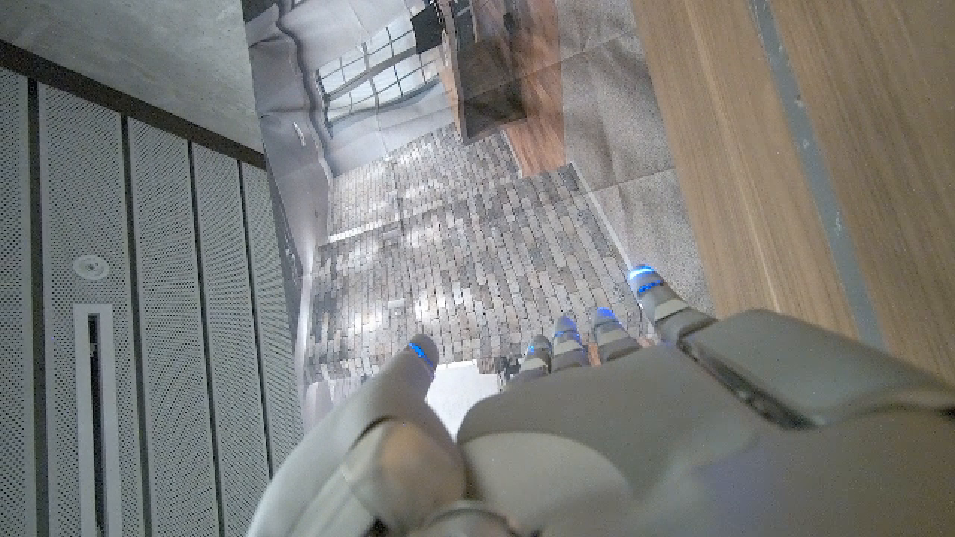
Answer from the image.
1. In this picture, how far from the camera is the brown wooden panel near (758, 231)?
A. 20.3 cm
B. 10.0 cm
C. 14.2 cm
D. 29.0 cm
D
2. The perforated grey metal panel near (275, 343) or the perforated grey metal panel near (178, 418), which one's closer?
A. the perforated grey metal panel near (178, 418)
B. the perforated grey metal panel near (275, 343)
A
